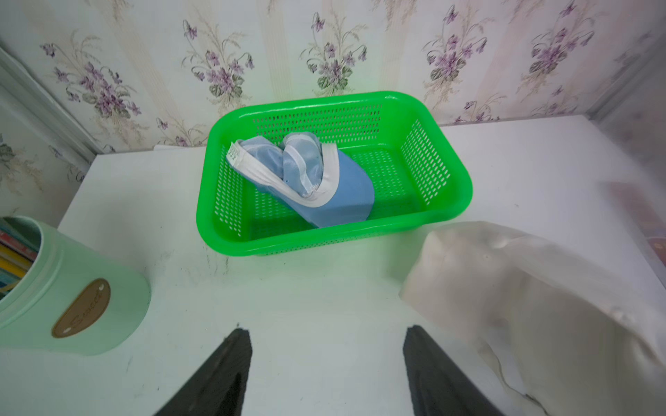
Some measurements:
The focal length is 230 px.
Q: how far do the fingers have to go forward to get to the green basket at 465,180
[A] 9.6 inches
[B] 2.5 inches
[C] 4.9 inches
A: [A]
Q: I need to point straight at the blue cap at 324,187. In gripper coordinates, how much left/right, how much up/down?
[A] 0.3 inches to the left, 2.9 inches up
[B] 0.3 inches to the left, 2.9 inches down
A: [B]
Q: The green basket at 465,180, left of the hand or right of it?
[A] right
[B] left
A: [A]
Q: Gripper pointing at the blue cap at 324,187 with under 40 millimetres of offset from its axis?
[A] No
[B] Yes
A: [A]
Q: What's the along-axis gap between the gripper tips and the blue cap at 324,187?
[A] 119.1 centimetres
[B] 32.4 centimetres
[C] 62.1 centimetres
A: [B]
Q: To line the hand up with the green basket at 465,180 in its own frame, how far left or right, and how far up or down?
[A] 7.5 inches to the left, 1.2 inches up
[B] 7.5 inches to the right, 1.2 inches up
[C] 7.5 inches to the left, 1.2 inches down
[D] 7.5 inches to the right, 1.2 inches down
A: [D]
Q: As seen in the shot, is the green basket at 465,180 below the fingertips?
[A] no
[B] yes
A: [A]
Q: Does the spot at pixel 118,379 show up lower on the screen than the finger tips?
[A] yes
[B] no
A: [A]
